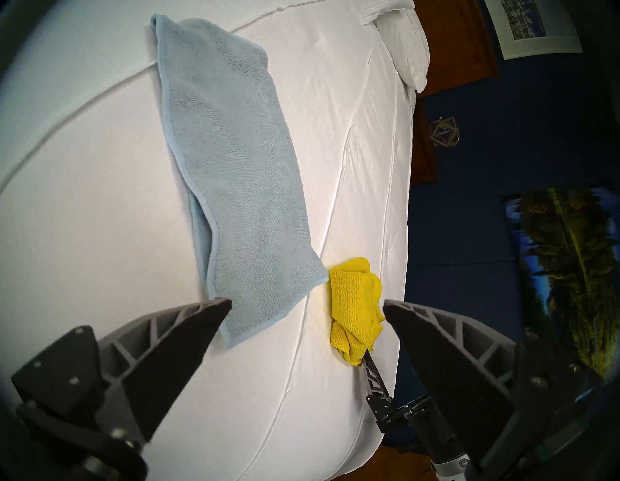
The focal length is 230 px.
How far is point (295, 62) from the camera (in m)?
0.33
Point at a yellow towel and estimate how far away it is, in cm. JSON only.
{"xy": [356, 288], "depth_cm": 27.7}
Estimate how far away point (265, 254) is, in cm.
20.3
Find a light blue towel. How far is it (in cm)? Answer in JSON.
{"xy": [227, 134], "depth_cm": 19.2}
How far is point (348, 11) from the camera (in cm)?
60.6
